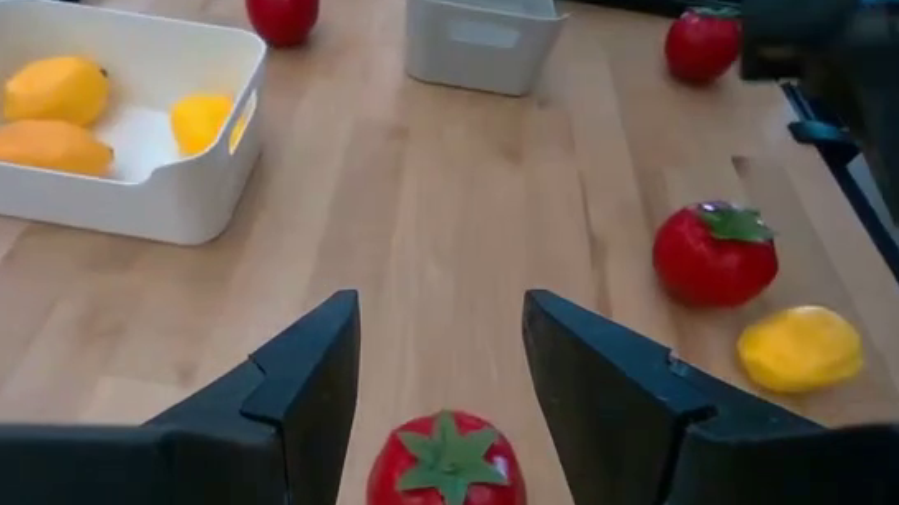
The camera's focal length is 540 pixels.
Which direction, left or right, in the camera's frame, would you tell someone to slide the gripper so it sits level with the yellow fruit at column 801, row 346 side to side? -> Right.
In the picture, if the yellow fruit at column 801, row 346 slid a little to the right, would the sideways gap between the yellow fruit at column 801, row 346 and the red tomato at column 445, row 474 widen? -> Yes.
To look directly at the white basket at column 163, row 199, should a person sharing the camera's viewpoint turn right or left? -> Left.
